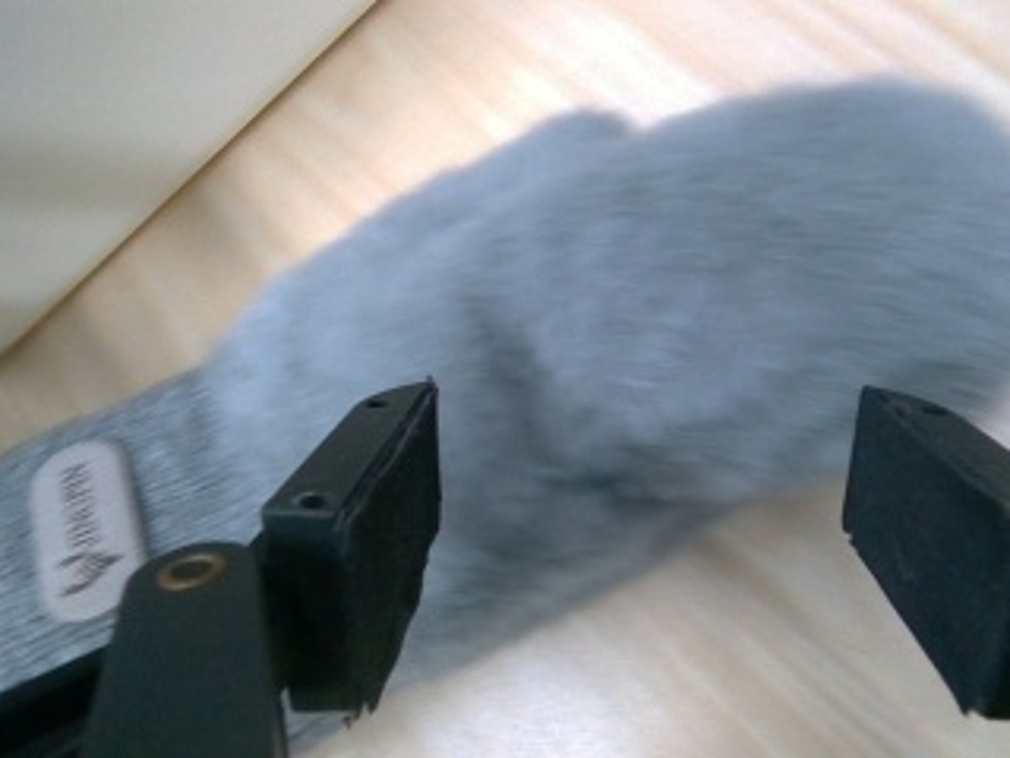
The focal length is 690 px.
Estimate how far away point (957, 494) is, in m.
0.075
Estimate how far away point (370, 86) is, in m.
0.231
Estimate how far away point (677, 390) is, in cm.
13.9
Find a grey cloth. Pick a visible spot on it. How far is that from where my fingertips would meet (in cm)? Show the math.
Where the fingertips would meet: at (631, 419), depth ≈ 11.2 cm
Grey cloth: at (654, 288), depth ≈ 13.1 cm
Ahead = object depth − fingertip depth = 13.1 − 11.2 = 1.9 cm
Right of the fingertips ≈ 0.6 cm
Down from the fingertips ≈ -2.4 cm
Distance = √(ahead² + right² + down²) = √(1.9² + 0.6² + (-2.4)²) = 3.1 cm
